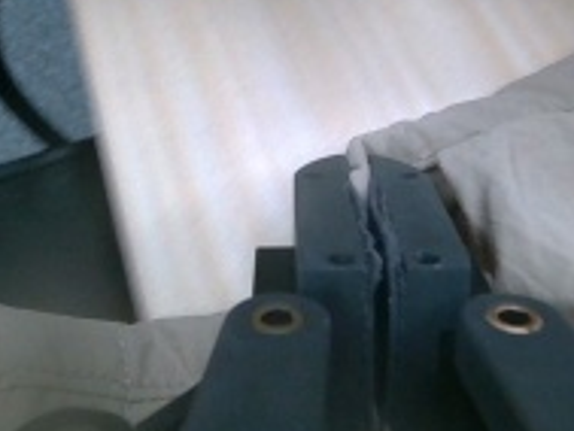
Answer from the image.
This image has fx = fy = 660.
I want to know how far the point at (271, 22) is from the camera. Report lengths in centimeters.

The depth of the point at (271, 22) is 14 cm.

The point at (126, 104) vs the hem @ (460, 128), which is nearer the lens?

Of the point at (126, 104) and the hem @ (460, 128), the lower depth value goes to the hem @ (460, 128).

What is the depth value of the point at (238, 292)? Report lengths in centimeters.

The camera sees the point at (238, 292) at a depth of 10 cm.

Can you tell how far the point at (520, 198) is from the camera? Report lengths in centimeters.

Seen from the camera, the point at (520, 198) lies at a depth of 10 cm.

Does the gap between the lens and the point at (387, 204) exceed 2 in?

Yes

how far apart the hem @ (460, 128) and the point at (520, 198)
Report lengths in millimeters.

Measured in 3D, the distance from the hem @ (460, 128) to the point at (520, 198) is 17 mm.

